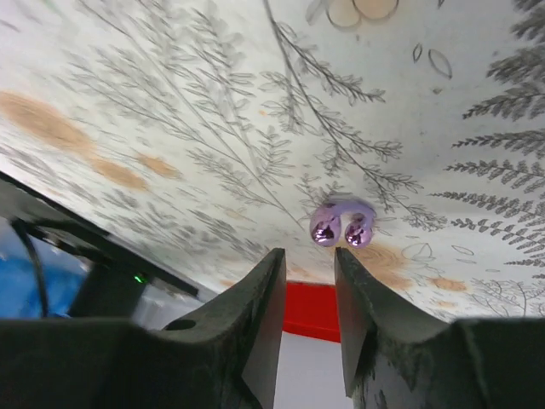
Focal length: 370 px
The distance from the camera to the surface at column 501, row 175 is 10.9 centimetres.
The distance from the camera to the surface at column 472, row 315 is 25.1 centimetres.
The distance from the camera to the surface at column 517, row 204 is 12.0 centimetres.
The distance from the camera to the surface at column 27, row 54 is 13.3 centimetres.
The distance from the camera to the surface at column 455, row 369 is 3.1 centimetres.
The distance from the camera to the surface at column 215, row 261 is 32.2 centimetres.
